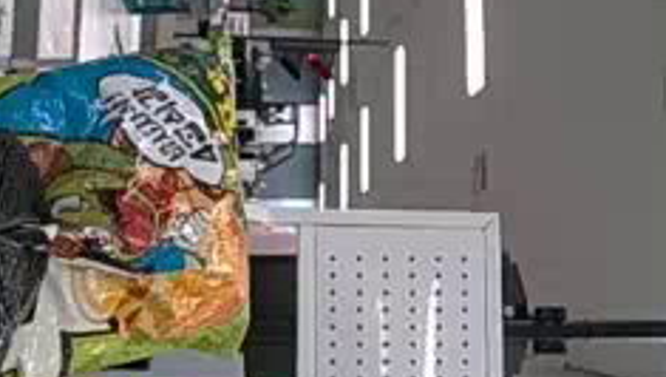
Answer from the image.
Query: What depth would a depth sensor at the camera report for pixel column 321, row 282 in cm? Answer in a sentence.
Result: Pixel column 321, row 282 sits about 58.1 cm away.
Query: distance from camera to pixel column 313, row 262 in cm? Tell me briefly.
Result: Somewhere near 58.2 cm.
Query: How much distance lies between pixel column 624, row 361 and pixel column 321, row 282, point to point in cm? Tell me briefly.
Result: Estimated: 241.0 cm.
Query: How far does the camera sit from pixel column 474, row 259 in cm? Tell me briefly.
Result: About 60.4 cm.
